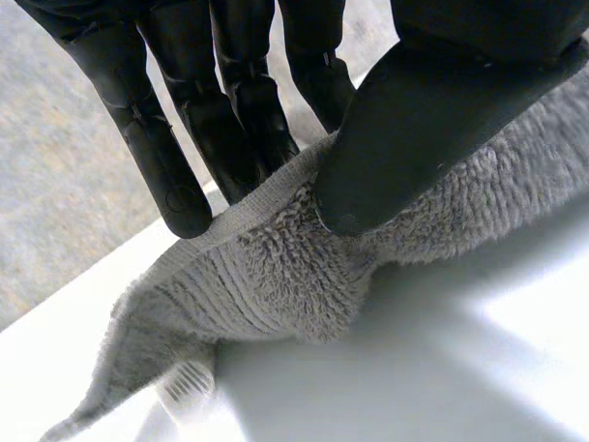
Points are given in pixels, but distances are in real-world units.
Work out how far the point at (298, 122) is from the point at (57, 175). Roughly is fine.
About 367 mm, straight-line.
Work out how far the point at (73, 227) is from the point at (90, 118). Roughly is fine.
About 157 mm, straight-line.
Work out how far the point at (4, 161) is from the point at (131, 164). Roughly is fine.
About 155 mm, straight-line.
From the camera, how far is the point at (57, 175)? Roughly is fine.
I'd say 527 mm.
